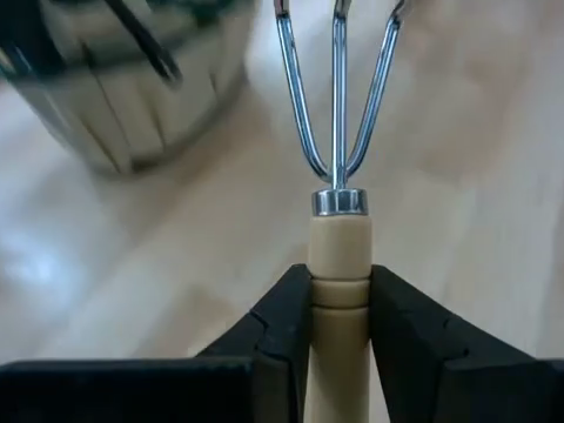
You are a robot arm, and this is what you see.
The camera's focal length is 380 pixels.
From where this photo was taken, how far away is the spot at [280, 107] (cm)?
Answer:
31.1 cm from the camera.
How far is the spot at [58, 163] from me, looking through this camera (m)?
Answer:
Estimated at 0.297 m.
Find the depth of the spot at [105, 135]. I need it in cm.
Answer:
It's roughly 27.3 cm from the lens.
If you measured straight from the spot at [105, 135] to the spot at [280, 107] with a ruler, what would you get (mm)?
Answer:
Straight line: 132 mm.
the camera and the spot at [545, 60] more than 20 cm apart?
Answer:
Yes.
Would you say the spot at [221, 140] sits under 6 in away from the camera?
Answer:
No.
